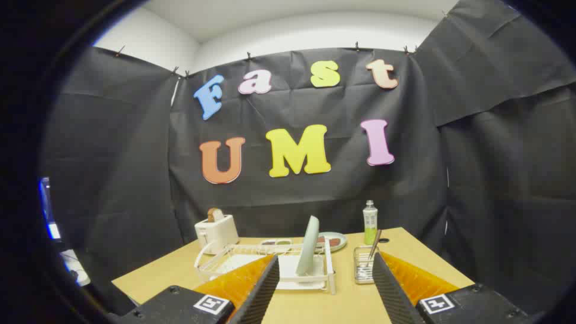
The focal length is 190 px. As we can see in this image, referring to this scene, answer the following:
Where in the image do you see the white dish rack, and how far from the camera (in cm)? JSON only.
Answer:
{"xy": [288, 272], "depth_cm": 51.9}

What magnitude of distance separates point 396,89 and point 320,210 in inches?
40.20

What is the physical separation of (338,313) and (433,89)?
142.5cm

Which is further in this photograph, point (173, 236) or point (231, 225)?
point (173, 236)

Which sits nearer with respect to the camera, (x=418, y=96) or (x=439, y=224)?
(x=439, y=224)

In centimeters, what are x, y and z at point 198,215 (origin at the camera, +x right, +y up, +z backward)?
(-60.3, -37.4, -111.7)

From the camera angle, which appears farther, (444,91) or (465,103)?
(444,91)

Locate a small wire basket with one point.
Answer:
(364, 265)

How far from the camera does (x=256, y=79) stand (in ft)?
3.940

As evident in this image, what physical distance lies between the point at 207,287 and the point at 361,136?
43.11 inches

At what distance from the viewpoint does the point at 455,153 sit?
2.546 ft

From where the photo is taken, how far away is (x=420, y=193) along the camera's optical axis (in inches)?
35.43

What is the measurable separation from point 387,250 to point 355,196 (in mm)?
461

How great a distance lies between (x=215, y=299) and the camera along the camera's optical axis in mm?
67

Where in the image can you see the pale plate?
(308,246)

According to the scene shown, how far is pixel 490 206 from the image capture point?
475mm

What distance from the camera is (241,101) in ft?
3.911

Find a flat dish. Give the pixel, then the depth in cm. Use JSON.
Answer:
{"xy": [334, 241], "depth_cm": 73.8}

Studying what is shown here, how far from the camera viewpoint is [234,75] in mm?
1242

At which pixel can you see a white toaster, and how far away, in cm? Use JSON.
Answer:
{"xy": [215, 231], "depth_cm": 72.6}

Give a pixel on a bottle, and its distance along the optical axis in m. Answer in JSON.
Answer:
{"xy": [369, 222], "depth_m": 0.687}

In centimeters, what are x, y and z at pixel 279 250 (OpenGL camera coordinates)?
(-5.1, -41.3, -71.9)

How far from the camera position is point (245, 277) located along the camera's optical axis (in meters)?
0.103
